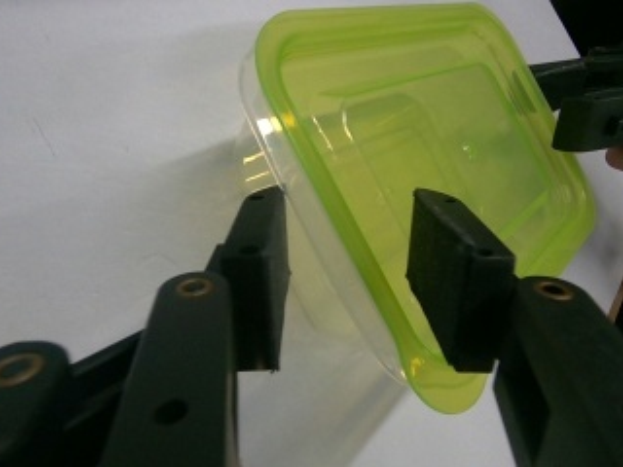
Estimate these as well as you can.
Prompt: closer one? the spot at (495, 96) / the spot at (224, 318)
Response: The spot at (224, 318).

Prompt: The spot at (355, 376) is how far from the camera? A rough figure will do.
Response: 0.15 m.

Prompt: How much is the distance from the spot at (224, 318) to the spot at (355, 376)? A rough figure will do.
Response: 0.10 m.

